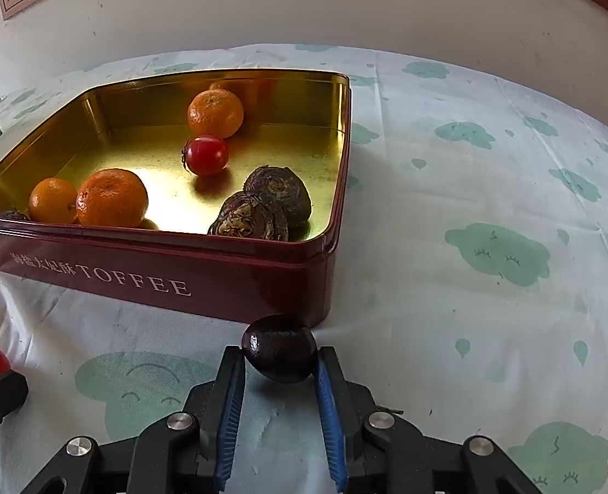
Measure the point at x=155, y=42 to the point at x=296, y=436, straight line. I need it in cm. 74.5 centimetres.
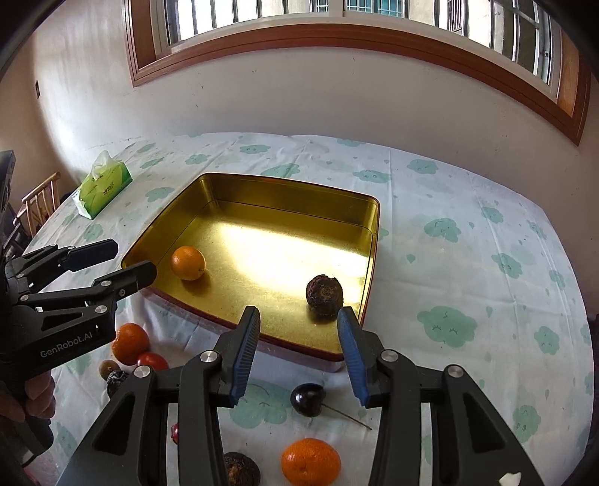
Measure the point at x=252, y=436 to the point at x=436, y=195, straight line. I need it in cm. 40.9 centimetres.
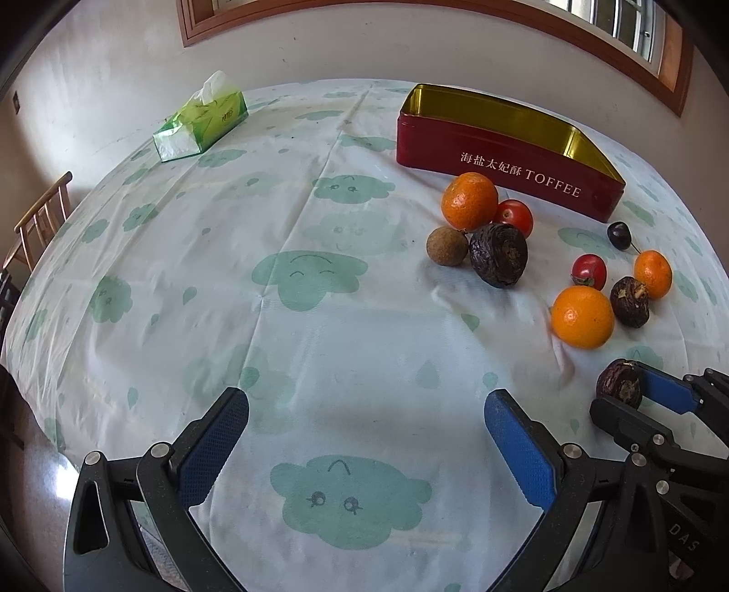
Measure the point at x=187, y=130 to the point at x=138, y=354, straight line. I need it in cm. 31.0 centimetres.
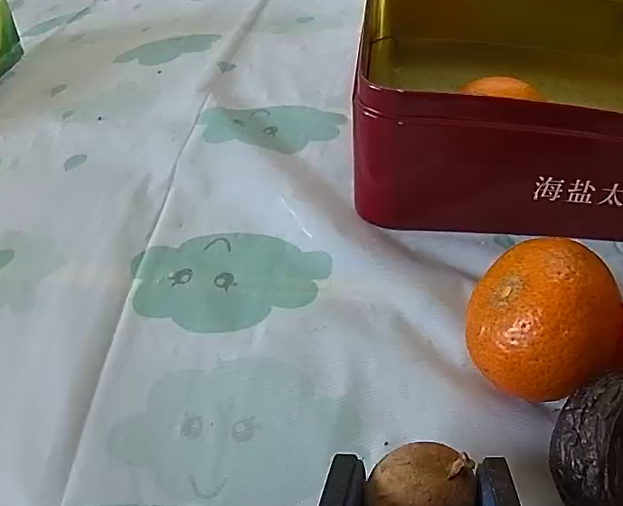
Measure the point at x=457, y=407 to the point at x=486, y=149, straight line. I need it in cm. 7.9 centimetres.
